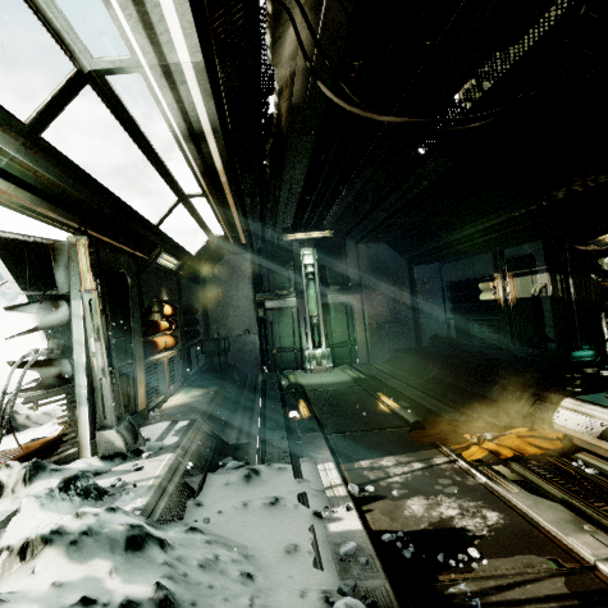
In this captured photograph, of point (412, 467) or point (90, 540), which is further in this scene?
point (412, 467)

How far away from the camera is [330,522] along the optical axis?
3.95 metres

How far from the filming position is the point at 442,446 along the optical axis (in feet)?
19.1

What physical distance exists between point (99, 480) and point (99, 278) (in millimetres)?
2196

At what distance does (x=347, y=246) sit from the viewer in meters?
14.0

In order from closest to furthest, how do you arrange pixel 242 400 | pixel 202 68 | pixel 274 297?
1. pixel 202 68
2. pixel 242 400
3. pixel 274 297

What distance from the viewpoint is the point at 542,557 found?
11.1 feet

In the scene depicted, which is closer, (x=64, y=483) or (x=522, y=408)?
(x=64, y=483)

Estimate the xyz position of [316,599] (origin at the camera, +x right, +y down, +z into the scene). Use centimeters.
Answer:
(7, 197, 287)

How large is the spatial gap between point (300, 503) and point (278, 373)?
9.08m

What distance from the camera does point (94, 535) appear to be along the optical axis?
276 centimetres

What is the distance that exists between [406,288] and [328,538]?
1128 centimetres

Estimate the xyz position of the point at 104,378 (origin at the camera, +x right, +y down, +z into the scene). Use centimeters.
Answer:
(-237, 88, 472)

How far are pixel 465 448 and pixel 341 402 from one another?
362 cm

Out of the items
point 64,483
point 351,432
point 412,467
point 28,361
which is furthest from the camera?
point 351,432

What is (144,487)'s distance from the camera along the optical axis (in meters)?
3.97

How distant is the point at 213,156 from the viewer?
16.5 feet

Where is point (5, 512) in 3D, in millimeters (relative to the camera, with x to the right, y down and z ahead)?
(-2684, 1871, 3572)

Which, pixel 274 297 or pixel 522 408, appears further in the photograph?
pixel 274 297

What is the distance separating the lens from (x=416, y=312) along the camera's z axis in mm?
14214

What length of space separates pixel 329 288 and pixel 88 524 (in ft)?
37.9

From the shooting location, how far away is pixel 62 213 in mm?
4022

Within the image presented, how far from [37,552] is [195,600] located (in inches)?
41.0
